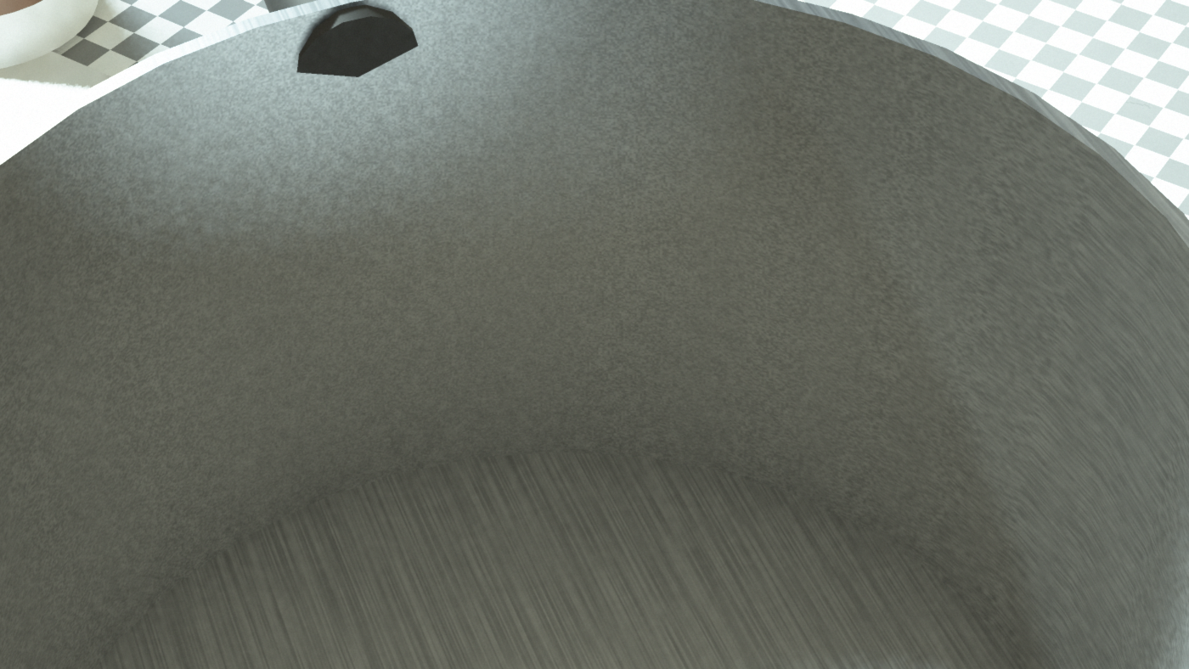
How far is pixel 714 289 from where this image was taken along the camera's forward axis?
41.6cm

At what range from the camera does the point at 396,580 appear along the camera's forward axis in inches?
16.73

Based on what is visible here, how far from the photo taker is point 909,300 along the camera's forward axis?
1.293 feet

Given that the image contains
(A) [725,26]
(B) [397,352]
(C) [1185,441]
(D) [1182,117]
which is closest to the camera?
(C) [1185,441]

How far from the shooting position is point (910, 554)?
429 millimetres

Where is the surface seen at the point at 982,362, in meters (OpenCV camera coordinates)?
(0.067, 0.005, 0.388)

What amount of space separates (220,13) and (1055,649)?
0.28m

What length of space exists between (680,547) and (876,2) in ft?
0.65

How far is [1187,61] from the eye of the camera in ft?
1.82

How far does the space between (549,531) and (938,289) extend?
95 mm

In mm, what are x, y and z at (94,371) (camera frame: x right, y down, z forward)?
(-85, 6, 378)

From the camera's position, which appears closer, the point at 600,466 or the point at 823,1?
the point at 600,466

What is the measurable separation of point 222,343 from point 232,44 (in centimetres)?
6.1

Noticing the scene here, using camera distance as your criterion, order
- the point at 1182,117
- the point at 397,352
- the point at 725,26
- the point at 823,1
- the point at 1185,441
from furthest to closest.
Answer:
the point at 823,1 → the point at 1182,117 → the point at 397,352 → the point at 725,26 → the point at 1185,441

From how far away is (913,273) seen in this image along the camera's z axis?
0.39 meters

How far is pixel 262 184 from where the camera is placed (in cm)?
38.6

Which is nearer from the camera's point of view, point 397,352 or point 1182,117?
point 397,352

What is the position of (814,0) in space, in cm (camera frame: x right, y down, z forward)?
(5.7, -8.6, 57.4)

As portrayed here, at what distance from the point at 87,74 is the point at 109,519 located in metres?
0.18

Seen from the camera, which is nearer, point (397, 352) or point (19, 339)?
point (19, 339)

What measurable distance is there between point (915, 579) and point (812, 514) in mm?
25

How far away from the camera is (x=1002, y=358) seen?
15.06 inches

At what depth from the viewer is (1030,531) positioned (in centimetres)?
39.4
